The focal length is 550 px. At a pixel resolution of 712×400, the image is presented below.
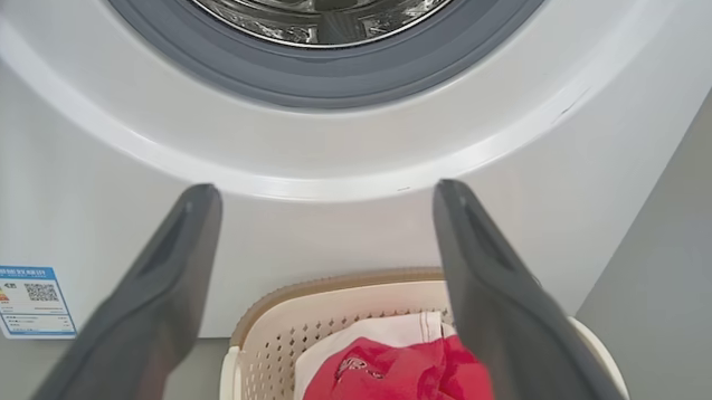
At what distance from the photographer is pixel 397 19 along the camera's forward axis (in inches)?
16.69

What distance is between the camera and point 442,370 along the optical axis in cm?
45.2

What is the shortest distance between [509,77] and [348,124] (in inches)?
4.98

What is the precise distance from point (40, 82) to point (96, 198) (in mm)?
104

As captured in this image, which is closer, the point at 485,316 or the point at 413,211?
the point at 485,316

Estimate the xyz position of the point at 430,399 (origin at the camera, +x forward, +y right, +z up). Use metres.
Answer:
(0.417, 0.054, -0.145)

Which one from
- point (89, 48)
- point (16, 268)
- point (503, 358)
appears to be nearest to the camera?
point (503, 358)

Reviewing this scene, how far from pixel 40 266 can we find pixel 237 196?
0.195 m

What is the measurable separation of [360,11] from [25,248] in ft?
1.136

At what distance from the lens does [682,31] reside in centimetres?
37.9

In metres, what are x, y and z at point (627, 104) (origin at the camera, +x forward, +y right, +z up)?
(0.417, 0.205, 0.072)

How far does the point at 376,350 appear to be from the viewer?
468 mm

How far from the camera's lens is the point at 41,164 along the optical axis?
0.395 m

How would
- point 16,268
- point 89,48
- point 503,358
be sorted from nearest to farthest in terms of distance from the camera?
point 503,358, point 89,48, point 16,268

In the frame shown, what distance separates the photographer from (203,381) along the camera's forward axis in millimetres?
565

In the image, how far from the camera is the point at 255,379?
0.491 meters

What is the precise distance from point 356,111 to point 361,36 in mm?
62

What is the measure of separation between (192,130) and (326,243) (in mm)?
154

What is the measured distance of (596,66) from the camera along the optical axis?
0.401 meters

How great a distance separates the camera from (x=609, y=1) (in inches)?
14.82

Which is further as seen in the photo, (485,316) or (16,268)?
(16,268)

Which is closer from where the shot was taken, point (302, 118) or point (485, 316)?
point (485, 316)

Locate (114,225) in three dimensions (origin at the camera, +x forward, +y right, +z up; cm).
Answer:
(44.4, -19.9, -2.1)
